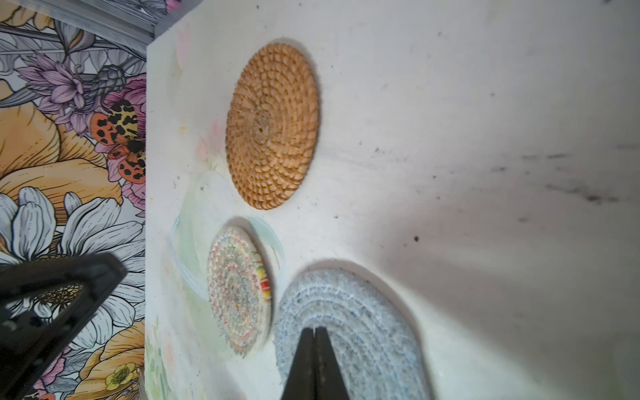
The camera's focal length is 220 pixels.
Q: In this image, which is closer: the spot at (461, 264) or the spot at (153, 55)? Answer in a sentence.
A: It's the spot at (461, 264).
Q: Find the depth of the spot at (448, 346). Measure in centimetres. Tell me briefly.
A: Maybe 9.4 cm.
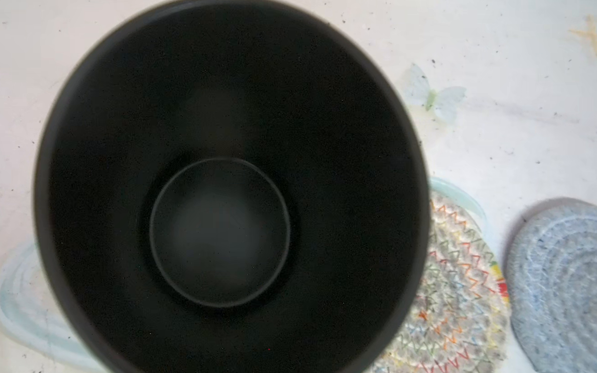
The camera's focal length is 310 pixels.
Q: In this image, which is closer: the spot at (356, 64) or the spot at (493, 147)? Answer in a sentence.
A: It's the spot at (356, 64).
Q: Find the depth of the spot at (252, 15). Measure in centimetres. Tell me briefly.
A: Maybe 7.1 cm.
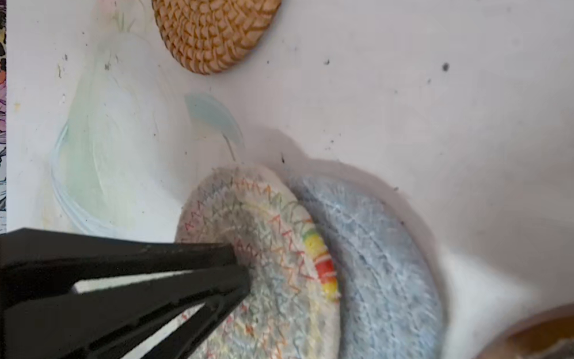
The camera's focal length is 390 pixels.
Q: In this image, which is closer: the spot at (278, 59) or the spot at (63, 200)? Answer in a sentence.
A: It's the spot at (278, 59).
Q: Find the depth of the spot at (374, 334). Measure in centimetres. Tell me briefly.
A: Maybe 12.9 cm.
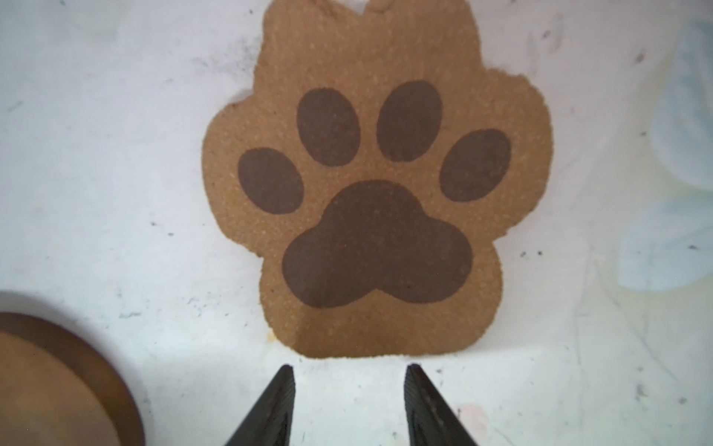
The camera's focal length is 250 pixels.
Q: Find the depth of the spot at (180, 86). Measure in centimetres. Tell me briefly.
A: Maybe 9.0 cm.
